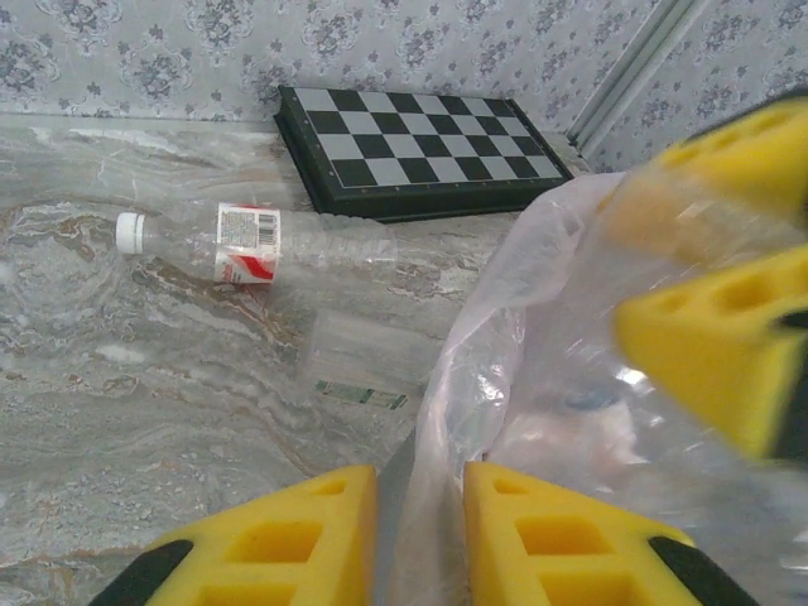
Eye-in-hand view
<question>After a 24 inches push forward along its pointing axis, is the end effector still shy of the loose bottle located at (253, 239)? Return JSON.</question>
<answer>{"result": false}</answer>
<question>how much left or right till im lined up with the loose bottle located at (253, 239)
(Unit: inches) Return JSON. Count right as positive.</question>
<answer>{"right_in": -5.1}</answer>
